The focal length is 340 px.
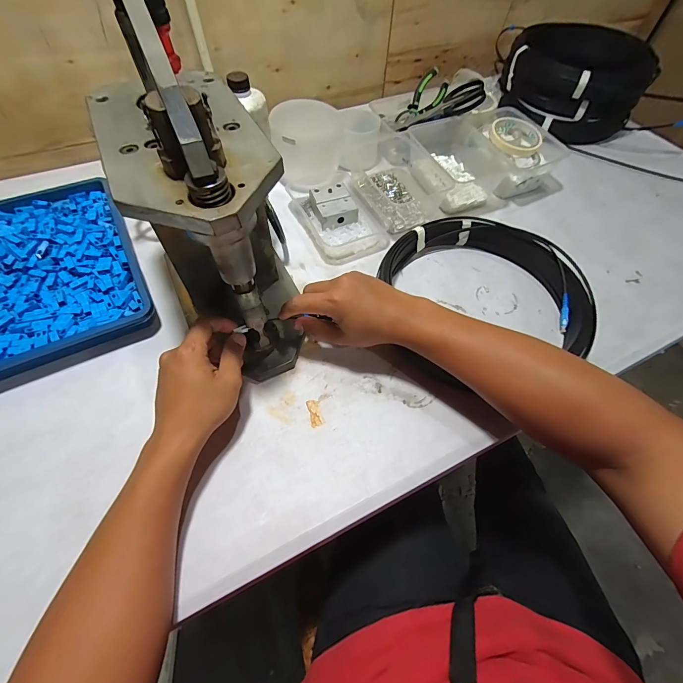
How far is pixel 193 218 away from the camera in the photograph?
0.799 feet

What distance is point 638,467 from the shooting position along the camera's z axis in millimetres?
269

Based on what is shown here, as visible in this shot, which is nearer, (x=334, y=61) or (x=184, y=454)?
(x=184, y=454)

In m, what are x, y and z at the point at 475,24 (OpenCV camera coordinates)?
(0.346, -0.820, 0.872)

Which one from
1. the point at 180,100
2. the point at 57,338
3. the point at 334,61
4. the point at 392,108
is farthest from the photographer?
the point at 334,61

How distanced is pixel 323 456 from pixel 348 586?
0.194 metres

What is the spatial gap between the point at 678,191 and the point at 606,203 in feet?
0.460

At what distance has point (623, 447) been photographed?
0.904 feet

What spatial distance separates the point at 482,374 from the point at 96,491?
0.406 meters

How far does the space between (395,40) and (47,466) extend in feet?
3.520

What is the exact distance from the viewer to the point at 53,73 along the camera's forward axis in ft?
1.945

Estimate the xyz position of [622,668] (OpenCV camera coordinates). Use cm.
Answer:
(31.0, 36.0, 37.1)

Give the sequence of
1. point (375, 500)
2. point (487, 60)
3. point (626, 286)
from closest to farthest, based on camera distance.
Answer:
point (375, 500) → point (626, 286) → point (487, 60)

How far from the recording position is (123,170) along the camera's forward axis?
27.0cm

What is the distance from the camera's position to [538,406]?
314 millimetres

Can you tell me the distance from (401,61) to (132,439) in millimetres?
1035

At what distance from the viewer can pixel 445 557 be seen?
0.459 metres

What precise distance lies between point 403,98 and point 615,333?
56.9 centimetres

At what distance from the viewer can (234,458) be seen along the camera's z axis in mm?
366

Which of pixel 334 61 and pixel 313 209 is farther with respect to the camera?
pixel 334 61

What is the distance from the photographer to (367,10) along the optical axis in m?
0.739

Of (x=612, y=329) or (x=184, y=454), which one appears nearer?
(x=184, y=454)

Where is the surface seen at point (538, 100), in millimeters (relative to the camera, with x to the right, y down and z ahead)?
(400, -489, 685)
